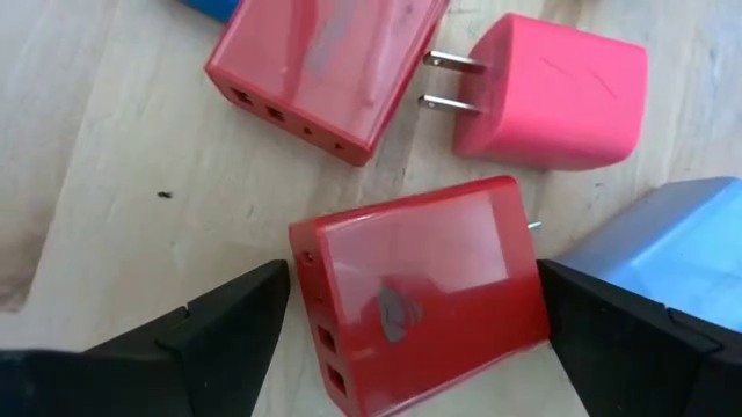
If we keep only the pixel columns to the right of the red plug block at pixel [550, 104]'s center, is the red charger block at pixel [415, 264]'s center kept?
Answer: no
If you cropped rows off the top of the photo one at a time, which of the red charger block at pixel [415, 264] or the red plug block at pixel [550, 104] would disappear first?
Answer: the red plug block
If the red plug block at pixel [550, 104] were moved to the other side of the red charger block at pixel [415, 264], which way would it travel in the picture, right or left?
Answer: left
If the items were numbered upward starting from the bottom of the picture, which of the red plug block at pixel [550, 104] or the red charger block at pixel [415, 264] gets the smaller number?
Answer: the red charger block
